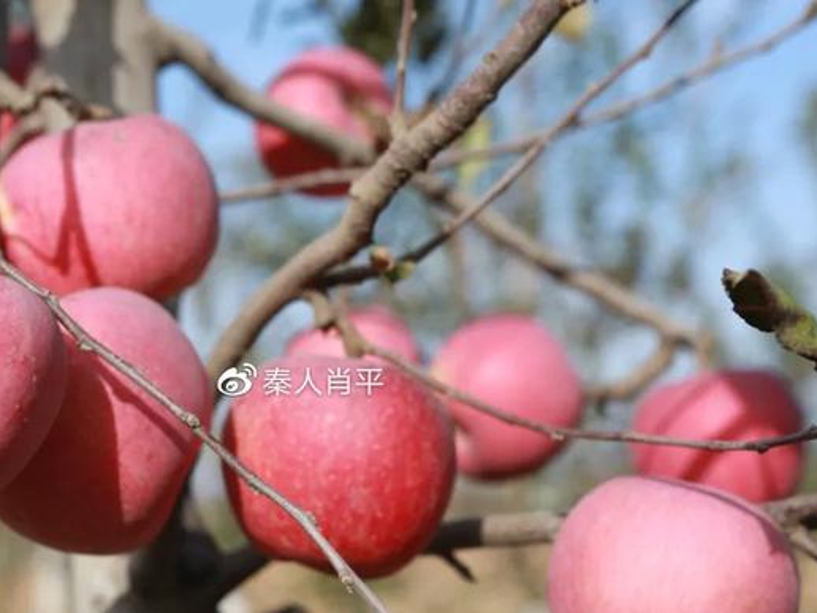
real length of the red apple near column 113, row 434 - 3 in.
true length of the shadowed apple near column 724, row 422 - 3 in.
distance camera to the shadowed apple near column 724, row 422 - 36 in.
